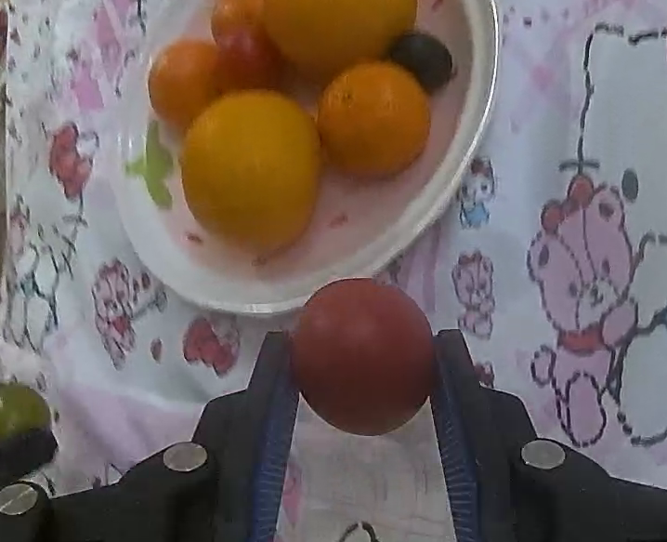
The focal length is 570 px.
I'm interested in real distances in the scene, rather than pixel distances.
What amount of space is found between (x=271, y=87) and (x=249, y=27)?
0.028 m

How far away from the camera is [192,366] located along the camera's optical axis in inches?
10.04

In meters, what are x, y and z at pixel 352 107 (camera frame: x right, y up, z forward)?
(0.007, 0.058, 0.198)

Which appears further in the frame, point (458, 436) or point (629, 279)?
point (629, 279)

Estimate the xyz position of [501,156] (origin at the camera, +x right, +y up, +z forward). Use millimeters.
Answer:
(59, 40, 194)

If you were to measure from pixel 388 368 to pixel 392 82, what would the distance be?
121mm

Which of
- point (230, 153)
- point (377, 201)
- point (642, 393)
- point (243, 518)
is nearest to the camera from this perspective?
point (243, 518)

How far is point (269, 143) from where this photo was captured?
0.197m

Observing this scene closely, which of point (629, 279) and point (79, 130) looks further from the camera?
point (79, 130)

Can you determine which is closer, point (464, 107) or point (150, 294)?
point (464, 107)

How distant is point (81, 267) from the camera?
292 millimetres

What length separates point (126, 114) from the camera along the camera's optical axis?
0.918ft

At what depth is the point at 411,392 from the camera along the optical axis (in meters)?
0.114

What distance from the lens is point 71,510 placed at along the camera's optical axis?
0.241 ft

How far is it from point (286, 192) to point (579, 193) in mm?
101

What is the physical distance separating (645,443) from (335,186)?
0.155 metres

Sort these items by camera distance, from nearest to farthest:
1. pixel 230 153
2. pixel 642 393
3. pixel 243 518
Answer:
pixel 243 518 → pixel 642 393 → pixel 230 153

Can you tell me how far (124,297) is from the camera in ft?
0.915

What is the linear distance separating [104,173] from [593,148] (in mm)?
240

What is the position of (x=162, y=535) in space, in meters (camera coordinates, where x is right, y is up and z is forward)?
(-0.022, -0.034, 0.066)

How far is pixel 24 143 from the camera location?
35.2 cm

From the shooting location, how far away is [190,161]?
8.22 inches

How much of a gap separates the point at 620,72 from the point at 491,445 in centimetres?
14.4
